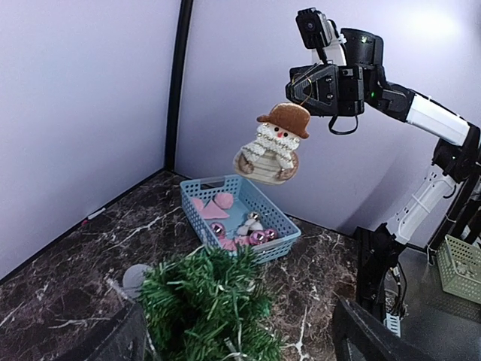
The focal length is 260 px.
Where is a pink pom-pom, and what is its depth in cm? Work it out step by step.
Position in the image: (224, 199)
Endpoints: (214, 200), (233, 200)
Span in pixels = 233 − 214 = 19 px
Real span ≈ 5.5 cm
Distance = focal length × real span ÷ span in pixels = 260 × 5.5 ÷ 19 = 75.3 cm
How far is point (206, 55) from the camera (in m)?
0.766
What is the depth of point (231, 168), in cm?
90.3
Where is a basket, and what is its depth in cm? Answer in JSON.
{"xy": [249, 199], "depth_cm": 77.2}
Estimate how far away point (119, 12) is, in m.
0.505
